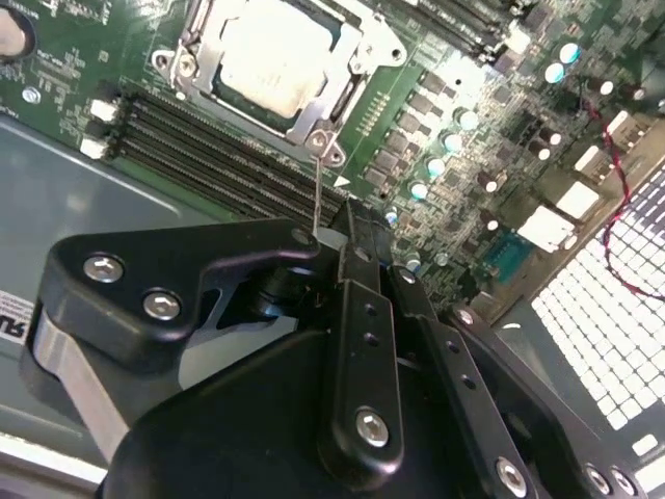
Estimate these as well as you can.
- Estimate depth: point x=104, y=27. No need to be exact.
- Looks like 19 centimeters.
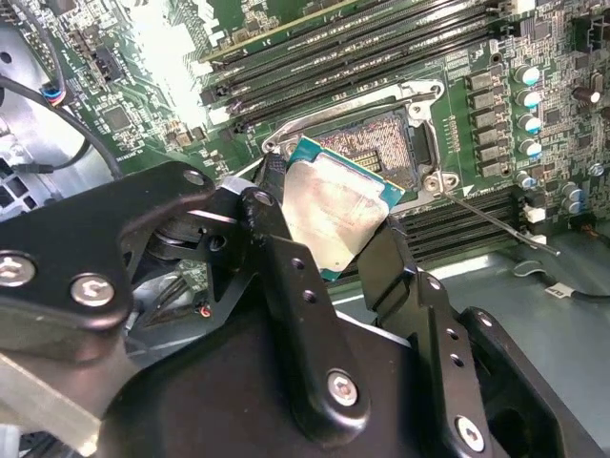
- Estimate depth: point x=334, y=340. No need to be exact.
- Looks like 7 centimeters.
